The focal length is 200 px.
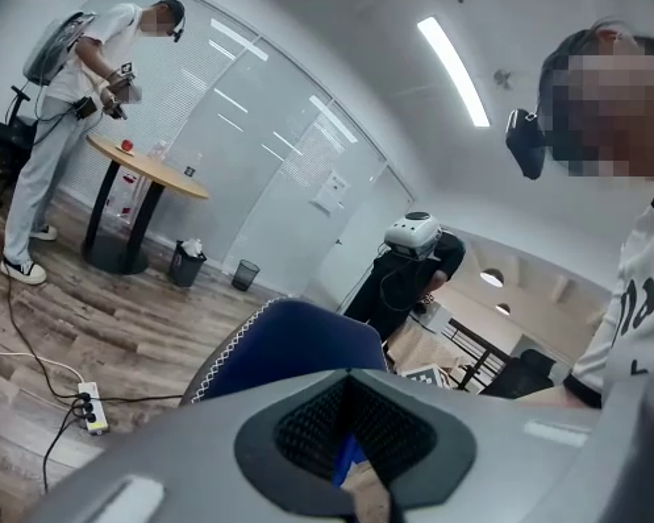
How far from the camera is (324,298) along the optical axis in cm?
309.0

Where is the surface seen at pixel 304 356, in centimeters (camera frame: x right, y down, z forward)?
(-3.6, 14.3, 28.1)

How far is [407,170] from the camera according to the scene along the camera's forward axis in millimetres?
2850

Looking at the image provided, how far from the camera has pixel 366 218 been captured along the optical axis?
290.3cm

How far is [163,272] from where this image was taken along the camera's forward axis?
144.4 centimetres

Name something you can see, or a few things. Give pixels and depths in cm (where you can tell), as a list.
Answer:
- round wooden table (149, 166)
- white headset (415, 231): 119.5 cm

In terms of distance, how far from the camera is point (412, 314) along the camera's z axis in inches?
67.15

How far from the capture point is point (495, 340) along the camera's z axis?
5225mm

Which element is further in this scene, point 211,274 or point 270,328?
point 211,274

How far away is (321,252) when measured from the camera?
271.7cm

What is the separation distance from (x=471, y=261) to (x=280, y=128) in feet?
23.146

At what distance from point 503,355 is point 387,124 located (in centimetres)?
329.0

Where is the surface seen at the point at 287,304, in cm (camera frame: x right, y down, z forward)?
(-6.2, 6.8, 30.6)

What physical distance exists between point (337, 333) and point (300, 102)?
8.050ft

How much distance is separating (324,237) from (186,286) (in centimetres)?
171.1

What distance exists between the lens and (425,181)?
10.180 feet

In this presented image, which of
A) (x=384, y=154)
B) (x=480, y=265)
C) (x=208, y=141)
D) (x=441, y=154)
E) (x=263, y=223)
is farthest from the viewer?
(x=480, y=265)

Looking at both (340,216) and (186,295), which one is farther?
(340,216)
